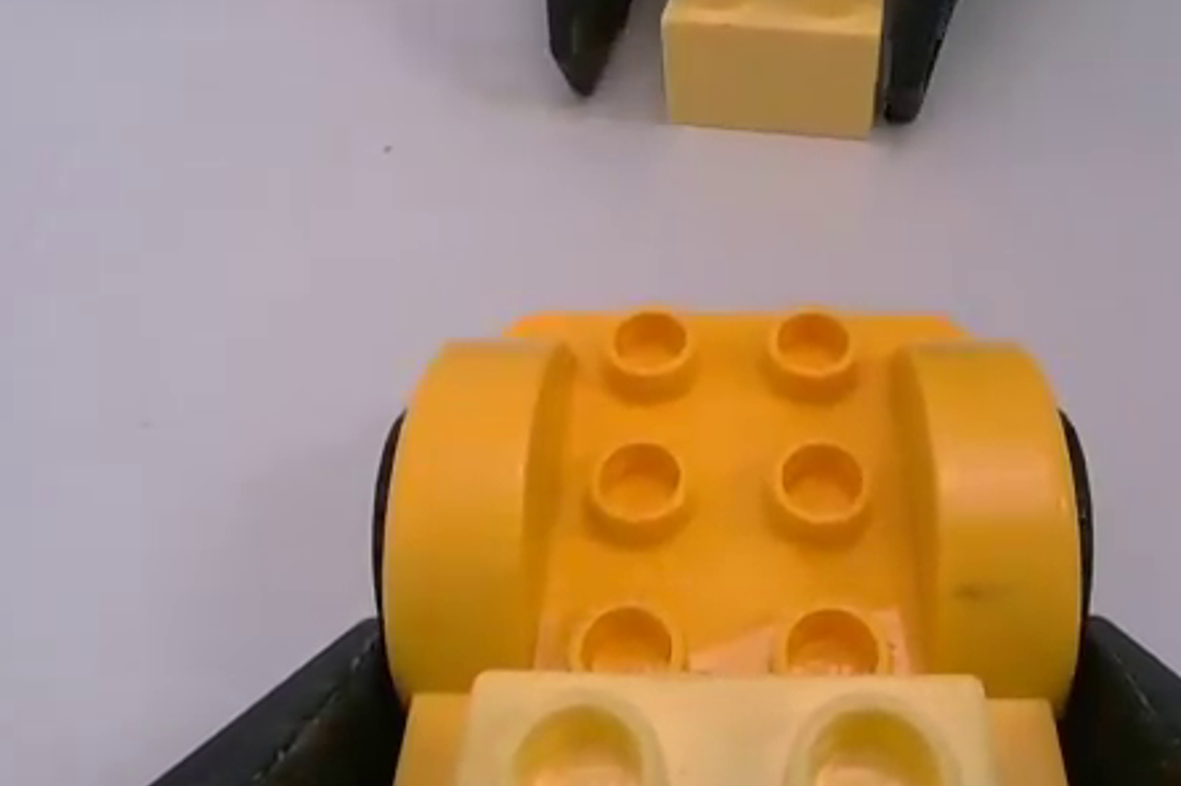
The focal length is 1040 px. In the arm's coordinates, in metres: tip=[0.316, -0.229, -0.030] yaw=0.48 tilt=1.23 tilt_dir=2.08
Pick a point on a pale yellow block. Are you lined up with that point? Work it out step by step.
Pale yellow block: pixel (773, 17)
Where the gripper would land if lowered straight down: (720, 681)
Offset right in the image ≈ 0.010 m
Offset up in the image ≈ 0.092 m
Image right, in the arm's axes = (cos(yaw), sin(yaw)) = (cos(0.48), sin(0.48)) = (0.887, 0.462)
Image up, in the arm's axes = (-sin(yaw), cos(yaw)) = (-0.462, 0.887)
Move = offset right · image right + offset up · image up = 0.010 · (0.887, 0.462) + 0.092 · (-0.462, 0.887) = (-0.034, 0.086) m
New position = tip + move = (0.316, -0.229) + (-0.034, 0.086) = (0.282, -0.143) m
Distance to move = √((-0.034)² + 0.086²) = 0.092 m
Lined up (within 0.02 m)? 0.092 ≥ 0.02, so no
